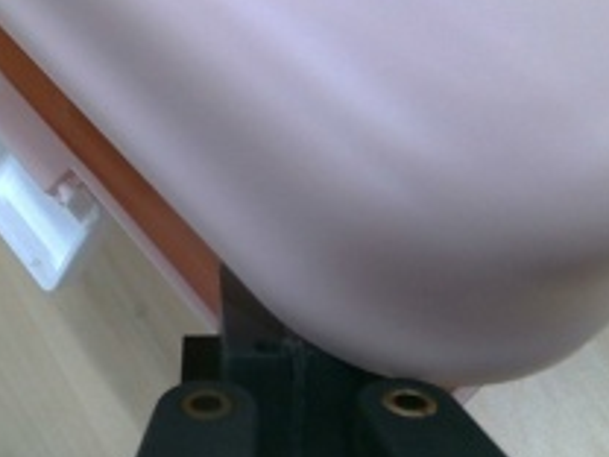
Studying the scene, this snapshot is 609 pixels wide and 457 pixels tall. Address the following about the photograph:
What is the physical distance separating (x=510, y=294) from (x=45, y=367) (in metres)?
0.230

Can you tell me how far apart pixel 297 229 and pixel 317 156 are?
10 millimetres

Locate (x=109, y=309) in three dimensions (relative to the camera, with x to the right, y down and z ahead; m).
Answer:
(-0.083, 0.034, 0.263)

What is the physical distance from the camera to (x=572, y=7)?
7.9 cm

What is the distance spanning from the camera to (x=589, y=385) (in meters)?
0.241

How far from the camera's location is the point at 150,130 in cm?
8.9

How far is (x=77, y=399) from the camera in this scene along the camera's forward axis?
0.252 m

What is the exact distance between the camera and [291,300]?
86 millimetres

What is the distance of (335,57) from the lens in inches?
2.96

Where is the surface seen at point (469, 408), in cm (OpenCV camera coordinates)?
(6.0, 6.6, 24.1)

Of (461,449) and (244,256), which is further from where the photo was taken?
(244,256)

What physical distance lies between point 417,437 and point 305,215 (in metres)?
0.028

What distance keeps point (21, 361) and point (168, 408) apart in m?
0.219

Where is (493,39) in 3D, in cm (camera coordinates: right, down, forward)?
(2.1, -2.1, 7.6)

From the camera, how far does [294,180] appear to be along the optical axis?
77mm

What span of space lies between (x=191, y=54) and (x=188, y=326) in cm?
19.2

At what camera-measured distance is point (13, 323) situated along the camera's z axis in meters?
0.264

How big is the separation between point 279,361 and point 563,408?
18.6cm

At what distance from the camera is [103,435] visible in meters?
0.247
